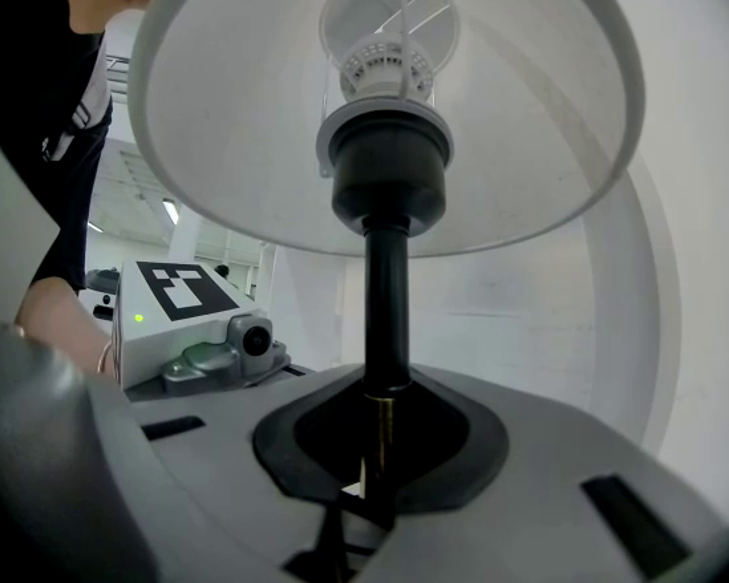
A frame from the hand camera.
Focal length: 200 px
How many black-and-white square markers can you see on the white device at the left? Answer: There is one black-and-white square marker on it.
What depth does the camera see the surface at (441, 262) at in cm? Digits only. Answer: 42.6
How far away does the surface at (331, 262) sit from the point where this was shot in cm? Digits only. Answer: 63.5
what's the gap in depth from the black stem near (387, 290) to the surface at (526, 272)
Report lengths in cm. Digits only. Answer: 20.4
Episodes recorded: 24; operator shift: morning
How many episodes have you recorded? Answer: 24 episodes
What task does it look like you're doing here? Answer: Gripping or handling a table lamp.
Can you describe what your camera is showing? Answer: A lamp with a white shade and a black stem is right in front of me, with a white device bearing a square marker and part of a person's arm to the left in a white room.
